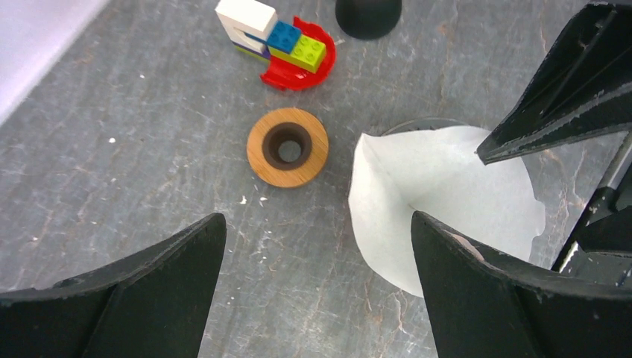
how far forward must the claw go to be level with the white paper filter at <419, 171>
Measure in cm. approx. 3.9 centimetres
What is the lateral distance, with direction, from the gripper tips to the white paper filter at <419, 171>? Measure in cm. 5.8 centimetres to the right
